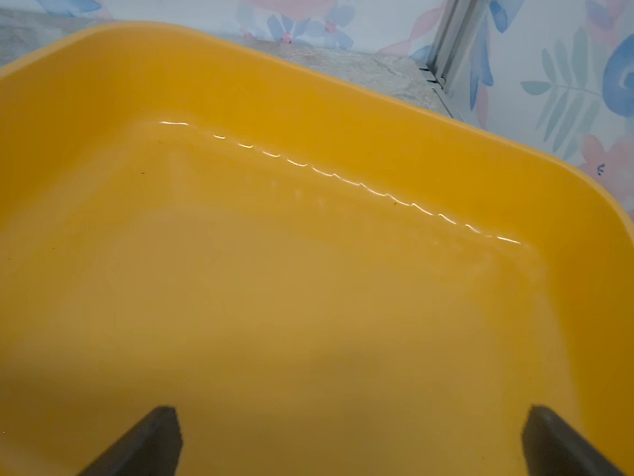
What is the depth value of the spot at pixel [60, 378] (cm)? Digits only.
19.9
Which is at less depth: the spot at pixel [539, 108] or the spot at pixel [278, 108]?
spot at pixel [278, 108]
Of the spot at pixel [541, 433] and the spot at pixel [530, 210], is the latter farther from the camera?
yes
